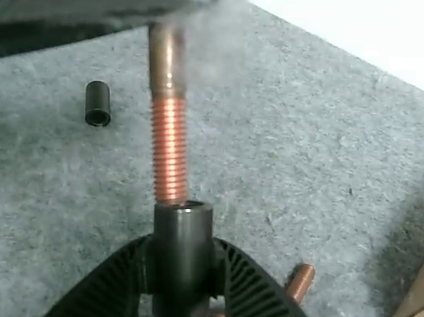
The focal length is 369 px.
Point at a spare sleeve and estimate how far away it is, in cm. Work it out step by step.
Position in the image: (98, 103)
Edge pixels: (85, 103), (110, 103)
Apparent size = 110 - 85 = 25 px
Actual size ≈ 1.7 cm
Depth = focal length * actual size / apparent size = 369 * 1.7 / 25 = 25.1 cm
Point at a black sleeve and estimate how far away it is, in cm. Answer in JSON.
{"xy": [183, 249], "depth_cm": 11.3}
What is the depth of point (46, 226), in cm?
20.8
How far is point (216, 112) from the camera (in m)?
0.305
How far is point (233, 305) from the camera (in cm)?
9.7
